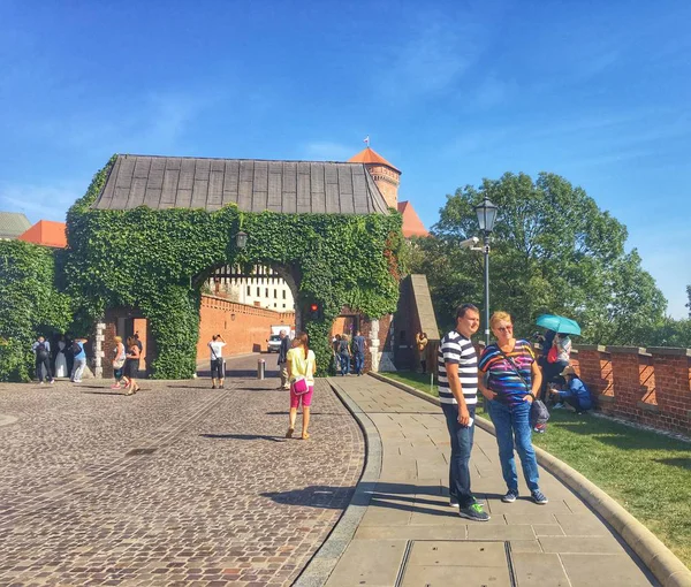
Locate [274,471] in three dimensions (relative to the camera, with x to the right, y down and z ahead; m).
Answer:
(-0.80, 2.01, 7.53)

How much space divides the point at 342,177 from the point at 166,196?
7.05 m

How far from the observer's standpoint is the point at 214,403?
15273 millimetres

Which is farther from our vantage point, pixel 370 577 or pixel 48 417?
pixel 48 417

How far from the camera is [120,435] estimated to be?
10406 millimetres

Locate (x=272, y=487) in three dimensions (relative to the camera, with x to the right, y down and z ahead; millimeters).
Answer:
(-738, 1958, 6727)

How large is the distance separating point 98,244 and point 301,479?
1881 centimetres

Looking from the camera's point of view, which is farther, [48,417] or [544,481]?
[48,417]

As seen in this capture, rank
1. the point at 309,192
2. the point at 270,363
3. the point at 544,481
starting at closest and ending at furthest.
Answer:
the point at 544,481
the point at 309,192
the point at 270,363

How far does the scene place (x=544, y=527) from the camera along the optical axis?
5.00 meters

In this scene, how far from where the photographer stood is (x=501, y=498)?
5.87 metres

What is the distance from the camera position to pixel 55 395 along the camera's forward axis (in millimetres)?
17312

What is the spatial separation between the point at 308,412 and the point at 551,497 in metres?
4.60

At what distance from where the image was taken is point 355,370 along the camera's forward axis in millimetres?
25203

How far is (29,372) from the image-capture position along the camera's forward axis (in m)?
22.6

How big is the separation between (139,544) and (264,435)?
529cm

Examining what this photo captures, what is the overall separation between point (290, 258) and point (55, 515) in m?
18.6

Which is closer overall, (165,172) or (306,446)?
(306,446)

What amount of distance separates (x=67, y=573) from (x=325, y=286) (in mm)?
19820

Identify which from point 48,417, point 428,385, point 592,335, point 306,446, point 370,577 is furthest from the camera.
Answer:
point 592,335

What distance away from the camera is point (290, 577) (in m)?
4.21

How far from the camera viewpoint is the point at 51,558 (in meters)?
4.64

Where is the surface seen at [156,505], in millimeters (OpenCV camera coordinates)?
(-1728, 1938, 6082)
